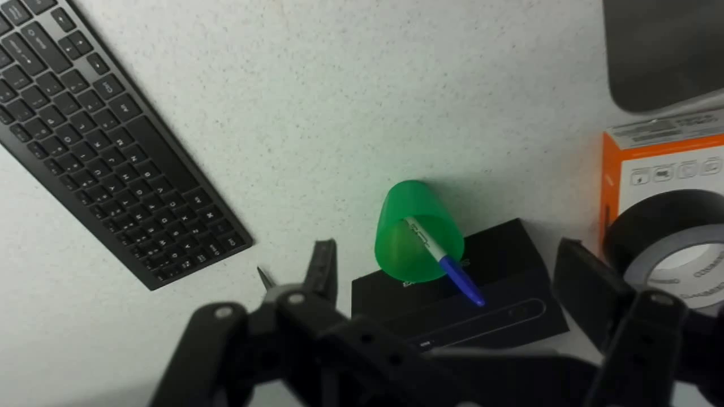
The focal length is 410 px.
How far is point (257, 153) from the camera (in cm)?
39.8
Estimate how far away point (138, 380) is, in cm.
60.1
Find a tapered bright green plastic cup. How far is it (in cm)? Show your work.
Pixel: (405, 260)
Edges: (377, 261), (446, 209)
Apparent span = √((446 - 377)² + (261 - 209)²) = 86 px
Physical span ≈ 7.6 cm
Distance from the camera = focal length · physical span / apparent span = 410 · 7.6 / 86 = 36.2 cm
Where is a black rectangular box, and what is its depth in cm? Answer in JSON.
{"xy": [426, 311], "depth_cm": 40.4}
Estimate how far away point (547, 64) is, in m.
0.352
